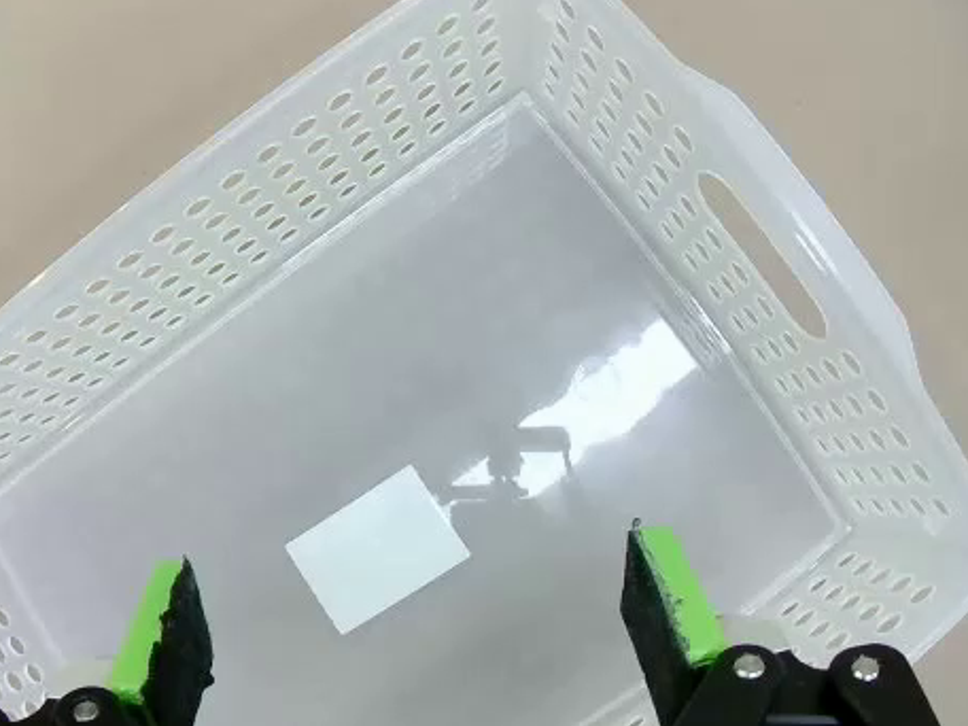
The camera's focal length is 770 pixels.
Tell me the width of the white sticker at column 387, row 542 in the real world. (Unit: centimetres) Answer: Something like 3.4 centimetres.
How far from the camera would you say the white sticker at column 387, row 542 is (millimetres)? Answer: Somewhere near 238 millimetres.
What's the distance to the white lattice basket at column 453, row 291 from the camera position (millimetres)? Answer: Looks like 246 millimetres.
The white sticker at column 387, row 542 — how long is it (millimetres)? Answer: Roughly 49 millimetres at its longest.
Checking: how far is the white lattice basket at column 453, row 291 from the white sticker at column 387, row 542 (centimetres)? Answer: The distance is about 8.3 centimetres.
